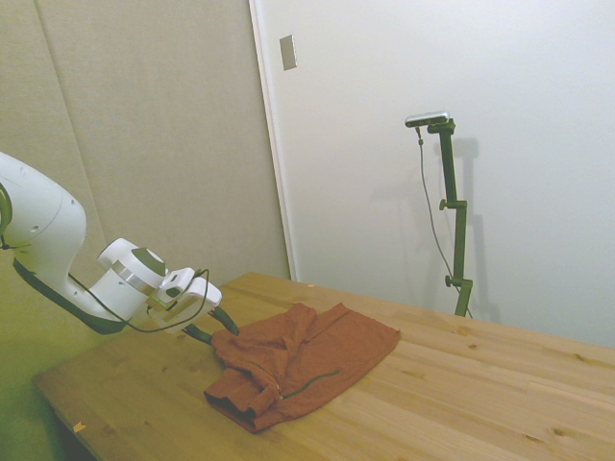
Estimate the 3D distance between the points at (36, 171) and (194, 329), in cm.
53.4
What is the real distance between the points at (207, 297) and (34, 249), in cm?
36.1
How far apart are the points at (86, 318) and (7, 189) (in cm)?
30.1
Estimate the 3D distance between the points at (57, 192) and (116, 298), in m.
0.254
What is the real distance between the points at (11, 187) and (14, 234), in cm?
6.9
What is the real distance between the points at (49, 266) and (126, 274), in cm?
16.1
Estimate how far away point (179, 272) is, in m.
0.866
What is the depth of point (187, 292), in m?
0.830
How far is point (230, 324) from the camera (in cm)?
90.6
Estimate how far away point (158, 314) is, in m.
0.906
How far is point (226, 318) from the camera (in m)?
0.902
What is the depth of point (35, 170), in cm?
52.4
